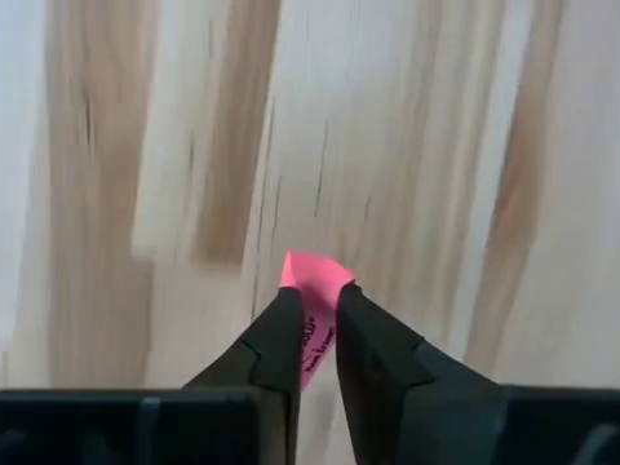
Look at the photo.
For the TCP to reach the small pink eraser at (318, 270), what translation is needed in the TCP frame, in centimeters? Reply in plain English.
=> 0.1 cm left, 1.0 cm up and 0.3 cm forward, gripper frame.
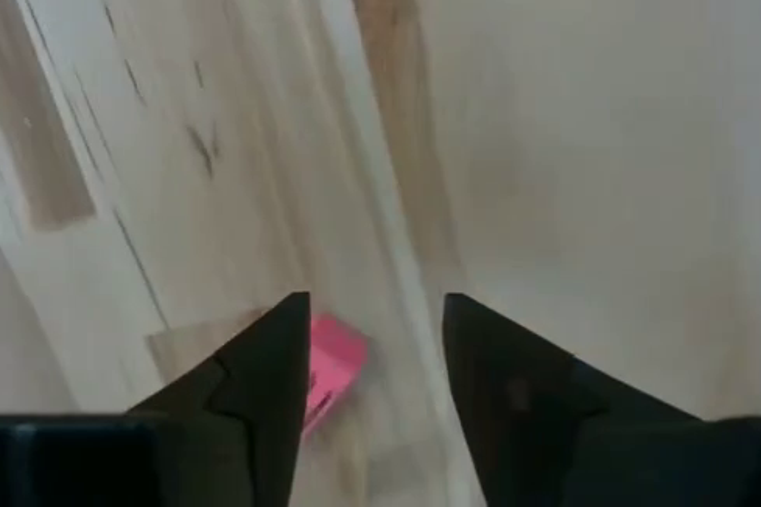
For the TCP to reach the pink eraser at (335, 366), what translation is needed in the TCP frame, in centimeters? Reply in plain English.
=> 1.2 cm left, 3.7 cm down and 3.6 cm forward, gripper frame.
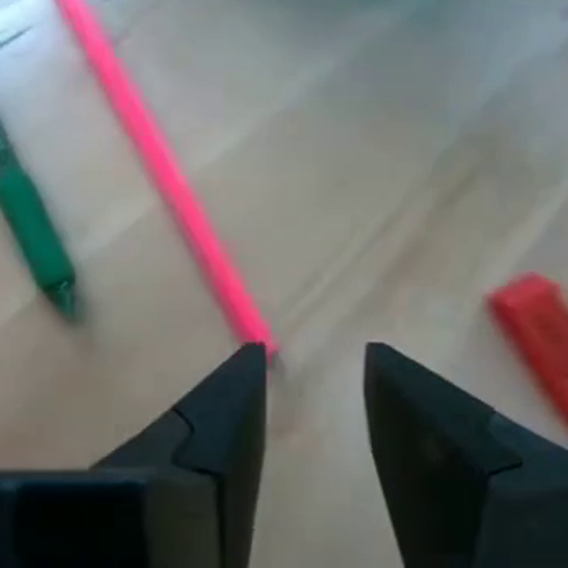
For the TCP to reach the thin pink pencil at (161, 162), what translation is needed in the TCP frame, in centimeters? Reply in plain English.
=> 4.6 cm left, 3.3 cm up and 6.9 cm forward, gripper frame.
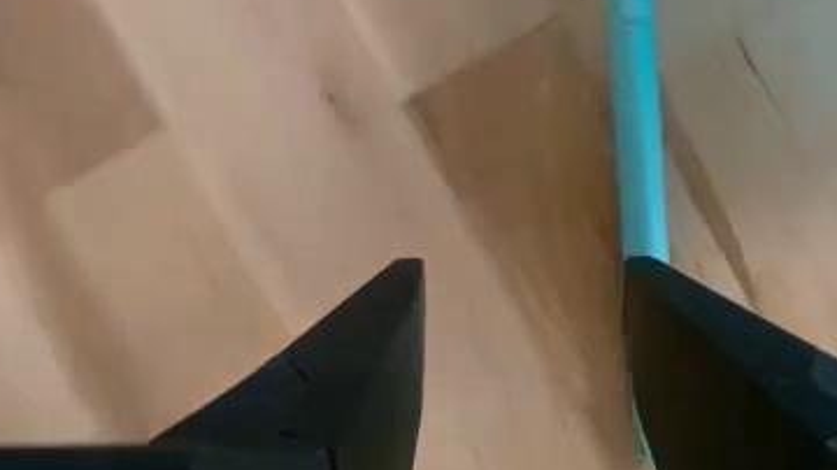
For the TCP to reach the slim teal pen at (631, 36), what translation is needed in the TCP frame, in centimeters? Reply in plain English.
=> 2.2 cm right, 2.7 cm up and 4.9 cm forward, gripper frame.
